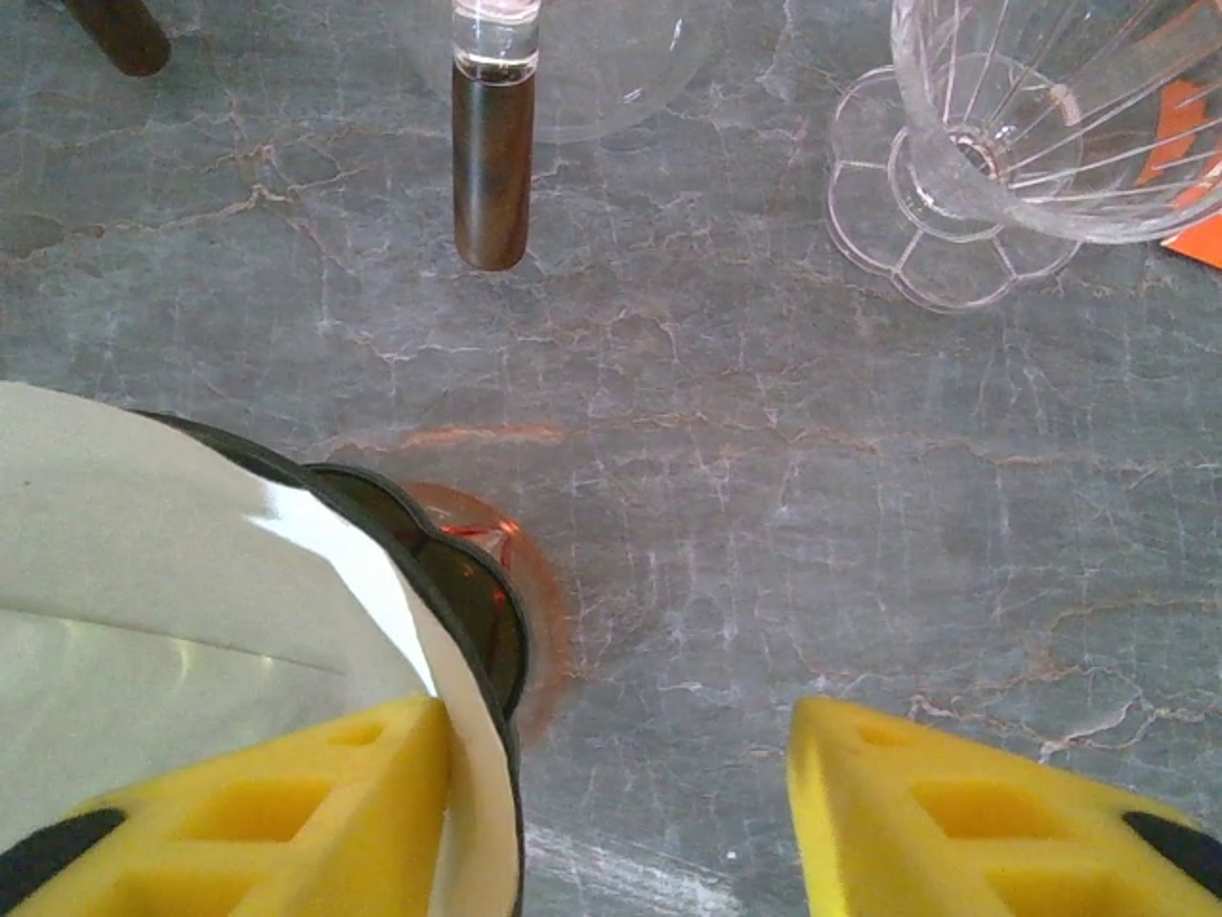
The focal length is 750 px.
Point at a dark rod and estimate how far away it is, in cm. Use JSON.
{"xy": [493, 115], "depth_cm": 18.5}
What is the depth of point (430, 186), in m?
0.264
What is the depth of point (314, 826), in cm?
6.1
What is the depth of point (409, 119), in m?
0.266
